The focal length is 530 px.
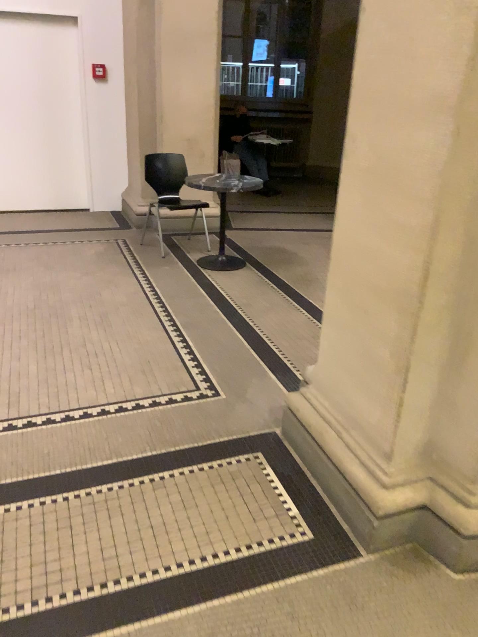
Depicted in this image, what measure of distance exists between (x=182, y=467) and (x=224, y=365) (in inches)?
34.4

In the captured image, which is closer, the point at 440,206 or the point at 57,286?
the point at 440,206

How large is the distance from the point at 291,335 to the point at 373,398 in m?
1.50

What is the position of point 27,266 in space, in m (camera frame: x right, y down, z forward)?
(-1.71, -0.37, 4.29)

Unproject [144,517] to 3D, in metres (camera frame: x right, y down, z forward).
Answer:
(-0.33, 0.73, 1.88)

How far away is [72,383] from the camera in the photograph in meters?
2.69

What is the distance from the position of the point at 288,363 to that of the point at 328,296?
3.35 feet

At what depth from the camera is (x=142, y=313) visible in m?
3.53

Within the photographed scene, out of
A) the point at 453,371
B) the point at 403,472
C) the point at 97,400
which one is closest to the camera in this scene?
the point at 453,371

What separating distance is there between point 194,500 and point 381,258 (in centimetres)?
110

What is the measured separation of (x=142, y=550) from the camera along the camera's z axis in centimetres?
175

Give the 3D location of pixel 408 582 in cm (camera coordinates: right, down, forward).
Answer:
(54, 86, 169)

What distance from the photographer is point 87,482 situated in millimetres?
2033

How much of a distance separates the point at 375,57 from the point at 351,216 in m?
0.49

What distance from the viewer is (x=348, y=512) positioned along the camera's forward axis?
6.15 ft

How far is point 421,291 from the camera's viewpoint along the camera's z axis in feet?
5.25

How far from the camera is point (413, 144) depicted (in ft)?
4.94

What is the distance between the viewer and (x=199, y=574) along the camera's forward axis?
65.9 inches

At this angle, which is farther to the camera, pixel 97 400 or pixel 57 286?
pixel 57 286

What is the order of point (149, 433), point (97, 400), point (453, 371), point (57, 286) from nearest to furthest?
point (453, 371)
point (149, 433)
point (97, 400)
point (57, 286)

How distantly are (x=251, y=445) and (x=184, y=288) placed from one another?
75.6 inches

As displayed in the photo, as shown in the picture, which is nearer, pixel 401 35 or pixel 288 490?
pixel 401 35

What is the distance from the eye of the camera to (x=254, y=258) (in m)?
4.75
